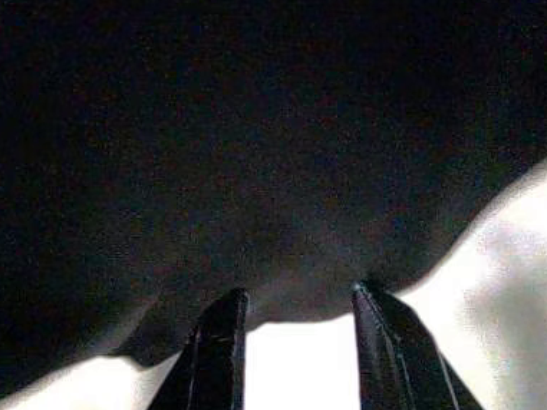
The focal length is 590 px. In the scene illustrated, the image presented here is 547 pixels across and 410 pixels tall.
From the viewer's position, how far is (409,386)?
8.0 cm

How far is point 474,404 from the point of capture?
0.08 metres

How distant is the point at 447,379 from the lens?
8.2cm

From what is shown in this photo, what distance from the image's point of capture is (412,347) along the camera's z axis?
0.283ft

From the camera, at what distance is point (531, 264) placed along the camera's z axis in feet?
2.12

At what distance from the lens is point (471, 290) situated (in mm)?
640

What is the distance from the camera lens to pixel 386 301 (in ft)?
0.32

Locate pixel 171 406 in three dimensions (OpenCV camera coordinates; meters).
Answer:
(-0.014, 0.027, 0.076)

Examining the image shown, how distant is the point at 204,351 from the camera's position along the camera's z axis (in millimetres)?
81

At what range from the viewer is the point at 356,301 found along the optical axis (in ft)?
0.34
